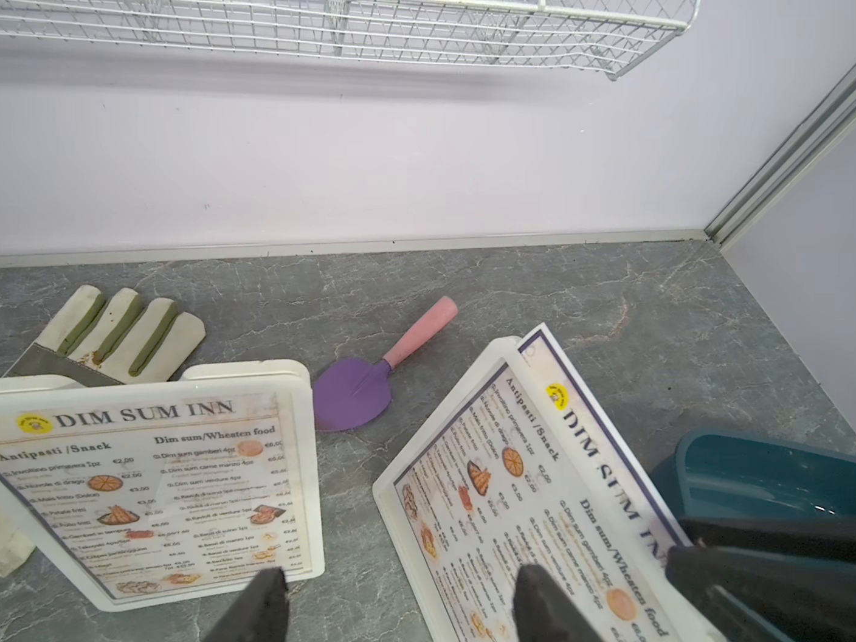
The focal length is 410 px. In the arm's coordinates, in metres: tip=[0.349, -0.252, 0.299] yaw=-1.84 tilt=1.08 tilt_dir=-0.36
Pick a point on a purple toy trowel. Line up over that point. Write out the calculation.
Purple toy trowel: at (352, 393)
Going straight down, the gripper lands at: (338, 640)
Error right in the image ≈ 0.001 m
Error up in the image ≈ 0.207 m
Image right, in the arm's axes = (cos(yaw), sin(yaw)) = (cos(-1.84), sin(-1.84)) = (-0.266, -0.964)
Image up, in the arm's axes = (-sin(yaw), cos(yaw)) = (0.964, -0.266)
Move = error right * image right + error up * image up = 0.001 * (-0.266, -0.964) + 0.207 * (0.964, -0.266) = (0.199, -0.056) m
New position = tip + move = (0.349, -0.252) + (0.199, -0.056) = (0.548, -0.308) m
Distance to move = sqrt(0.199^2 + (-0.056)^2) = 0.207 m
Lined up to begin with (within 0.02 m)? 0.207 >= 0.02, so no
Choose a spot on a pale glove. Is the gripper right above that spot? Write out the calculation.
Pale glove: at (105, 343)
Going straight down, the gripper lands at: (338, 640)
Error right in the image ≈ -0.257 m
Error up in the image ≈ 0.243 m
Image right, in the arm's axes = (cos(yaw), sin(yaw)) = (cos(-1.84), sin(-1.84)) = (-0.266, -0.964)
Image up, in the arm's axes = (-sin(yaw), cos(yaw)) = (0.964, -0.266)
Move = error right * image right + error up * image up = -0.257 * (-0.266, -0.964) + 0.243 * (0.964, -0.266) = (0.303, 0.183) m
New position = tip + move = (0.349, -0.252) + (0.303, 0.183) = (0.652, -0.069) m
Distance to move = sqrt(0.303^2 + 0.183^2) = 0.354 m
Lined up (within 0.02 m)? 0.354 >= 0.02, so no
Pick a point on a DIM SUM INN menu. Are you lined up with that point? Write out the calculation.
DIM SUM INN menu: at (158, 482)
Going straight down, the gripper lands at: (338, 640)
Error right in the image ≈ -0.111 m
Error up in the image ≈ 0.066 m
Image right, in the arm's axes = (cos(yaw), sin(yaw)) = (cos(-1.84), sin(-1.84)) = (-0.266, -0.964)
Image up, in the arm's axes = (-sin(yaw), cos(yaw)) = (0.964, -0.266)
Move = error right * image right + error up * image up = -0.111 * (-0.266, -0.964) + 0.066 * (0.964, -0.266) = (0.093, 0.089) m
New position = tip + move = (0.349, -0.252) + (0.093, 0.089) = (0.442, -0.163) m
Distance to move = sqrt(0.093^2 + 0.089^2) = 0.129 m
Lined up (within 0.02 m)? 0.129 >= 0.02, so no
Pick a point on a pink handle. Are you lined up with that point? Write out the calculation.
Pink handle: at (442, 312)
Going straight down, the gripper lands at: (338, 640)
Error right in the image ≈ 0.098 m
Error up in the image ≈ 0.297 m
Image right, in the arm's axes = (cos(yaw), sin(yaw)) = (cos(-1.84), sin(-1.84)) = (-0.266, -0.964)
Image up, in the arm's axes = (-sin(yaw), cos(yaw)) = (0.964, -0.266)
Move = error right * image right + error up * image up = 0.098 * (-0.266, -0.964) + 0.297 * (0.964, -0.266) = (0.260, -0.173) m
New position = tip + move = (0.349, -0.252) + (0.260, -0.173) = (0.609, -0.425) m
Distance to move = sqrt(0.260^2 + (-0.173)^2) = 0.312 m
Lined up (within 0.02 m)? 0.312 >= 0.02, so no
